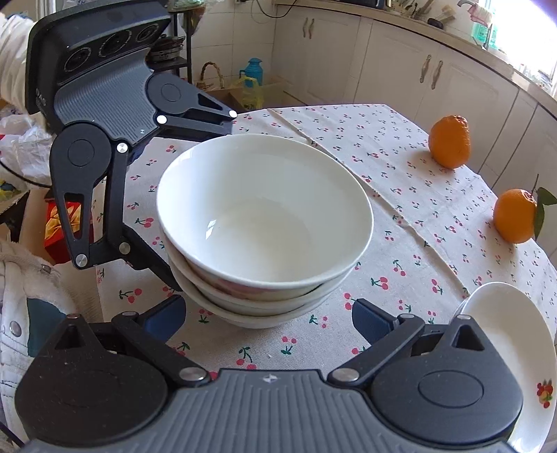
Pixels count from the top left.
Please report the distance between the lens and the surface at column 468, row 140. Tell me briefly.
Somewhere near 31 cm.
Work out how far the surface at column 84, row 147 is from the camera's viewpoint. Tell me briefly.
Roughly 12 cm from the viewpoint.
how far away is the surface at column 84, row 147 from the surface at column 468, row 140
Tell me briefly.
48 cm
Is it the case that the surface at column 429, row 152 is closer to the camera than the surface at column 477, row 199? Answer yes or no.
No.
Which one is closer up, the surface at column 104, row 237 or the surface at column 473, row 285? Answer in a sentence.
The surface at column 104, row 237 is nearer.
From where this photo was taken, how far away is the surface at column 368, row 289? Answer in a sentence.
That's 20 cm.
The surface at column 429, row 152 is how far from the surface at column 104, row 237? Tell me briefly.
Just about 48 cm.
